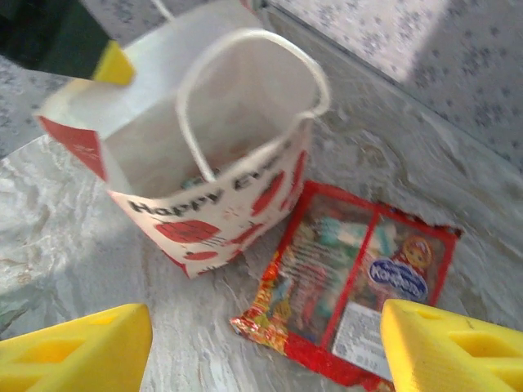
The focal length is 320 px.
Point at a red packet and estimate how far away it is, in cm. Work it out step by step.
Pixel: (351, 253)
Edges: (306, 366), (384, 205)
Size in pixels = √((384 - 306)² + (366 - 205)²) = 179 px
True size ≈ 22.0 cm
Depth = focal length · true size / size in pixels = 320 · 22.0 / 179 = 39.3 cm
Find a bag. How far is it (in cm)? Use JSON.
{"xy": [189, 177], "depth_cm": 47.1}
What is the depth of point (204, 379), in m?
0.38
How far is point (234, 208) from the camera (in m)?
0.26
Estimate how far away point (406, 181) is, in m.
0.48
